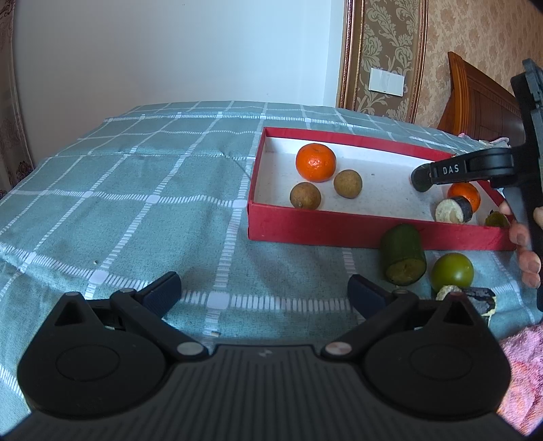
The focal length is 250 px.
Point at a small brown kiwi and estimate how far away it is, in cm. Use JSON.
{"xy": [304, 195], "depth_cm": 21.0}
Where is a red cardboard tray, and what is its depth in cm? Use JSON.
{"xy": [357, 222], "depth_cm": 17.2}
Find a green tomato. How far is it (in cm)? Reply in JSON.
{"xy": [453, 268], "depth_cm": 13.4}
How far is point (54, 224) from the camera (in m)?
0.19
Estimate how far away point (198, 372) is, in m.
0.05
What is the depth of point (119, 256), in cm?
16.8
